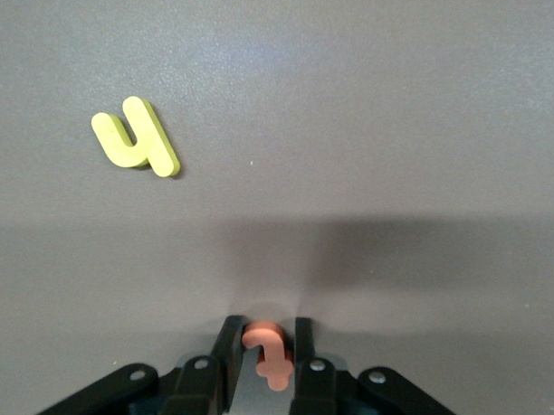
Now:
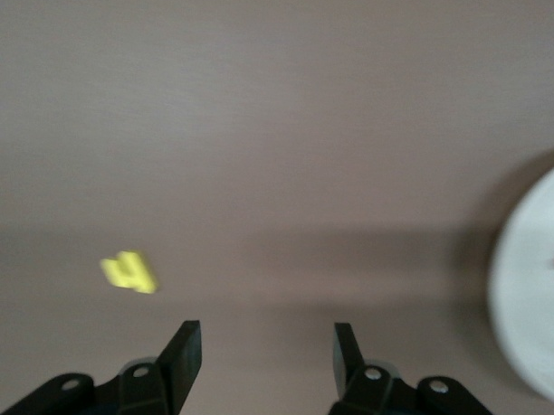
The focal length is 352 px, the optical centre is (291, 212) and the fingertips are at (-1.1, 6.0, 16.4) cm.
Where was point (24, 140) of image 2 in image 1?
out of view
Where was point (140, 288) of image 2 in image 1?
[161, 169]
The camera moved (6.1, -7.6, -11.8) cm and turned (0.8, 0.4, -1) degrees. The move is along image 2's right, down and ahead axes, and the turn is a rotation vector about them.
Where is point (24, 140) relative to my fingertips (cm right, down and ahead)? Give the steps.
In image 1: out of view, so can't triangulate
Depth ≈ 25.4 cm
Right of the camera ≈ -19.6 cm
Down from the camera ≈ -5.3 cm
Offset = (right, down, depth) - fingertips = (-19.6, -5.3, 25.4) - (-1.1, 6.0, 16.4) = (-18.5, -11.3, 9.0) cm
If I closed now, would that point be between the fingertips? no
